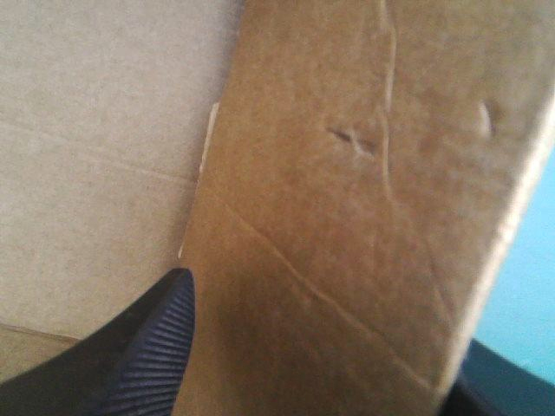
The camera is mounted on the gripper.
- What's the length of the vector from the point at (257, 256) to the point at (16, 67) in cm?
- About 13.0 cm.
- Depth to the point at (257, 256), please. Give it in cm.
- About 12.1 cm.
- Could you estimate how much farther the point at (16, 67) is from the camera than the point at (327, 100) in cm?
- About 6.7 cm.
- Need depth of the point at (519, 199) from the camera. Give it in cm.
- About 6.4 cm.
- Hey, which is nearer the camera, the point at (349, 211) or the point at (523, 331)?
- The point at (349, 211).
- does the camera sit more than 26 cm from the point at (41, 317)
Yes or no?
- No.
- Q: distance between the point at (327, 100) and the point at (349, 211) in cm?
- About 3.1 cm.
